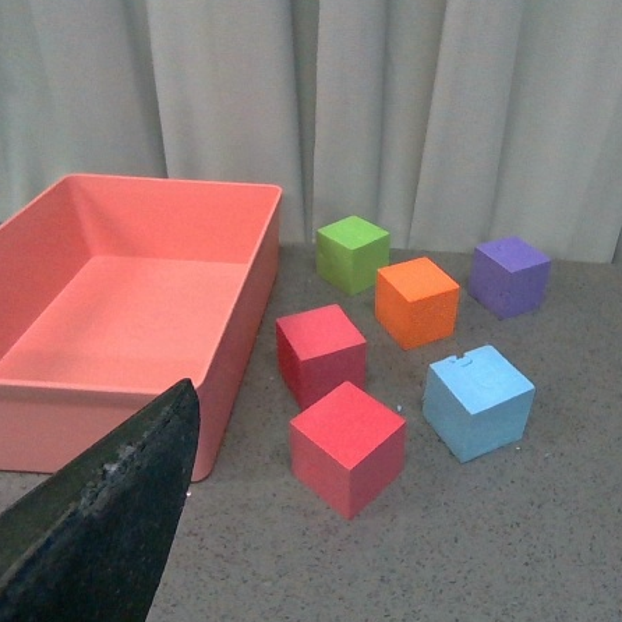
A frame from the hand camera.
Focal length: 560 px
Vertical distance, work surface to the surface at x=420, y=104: 0.183 meters.
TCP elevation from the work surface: 0.272 meters.
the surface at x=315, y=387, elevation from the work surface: 0.027 meters.
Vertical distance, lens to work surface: 0.345 meters.
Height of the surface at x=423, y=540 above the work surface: 0.000 meters.
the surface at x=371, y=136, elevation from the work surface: 0.148 meters.
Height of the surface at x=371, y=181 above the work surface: 0.093 meters.
